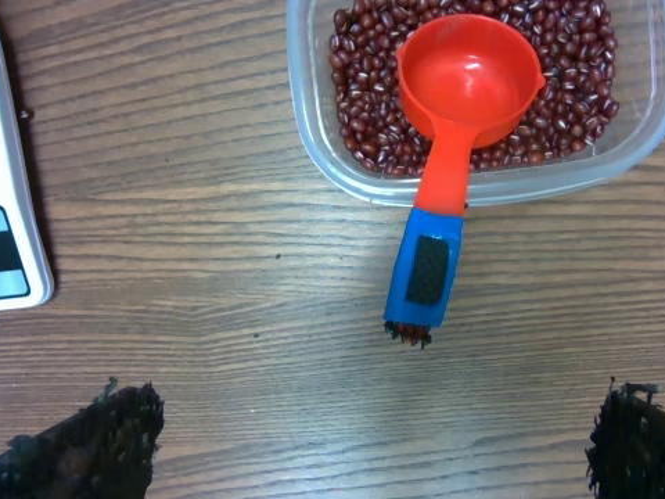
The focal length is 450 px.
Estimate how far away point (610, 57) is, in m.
0.209
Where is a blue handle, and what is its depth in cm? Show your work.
Location: (439, 228)
Endpoints: (412, 324), (437, 216)
Span in pixels = √((437 - 412)² + (324 - 216)²) = 111 px
True span ≈ 4.3 cm
Distance from the camera = focal length × true span / span in pixels = 450 × 4.3 / 111 = 17.4 cm
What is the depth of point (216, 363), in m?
0.280
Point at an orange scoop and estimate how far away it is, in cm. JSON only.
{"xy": [471, 76], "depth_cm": 22.6}
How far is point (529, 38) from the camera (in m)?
0.217
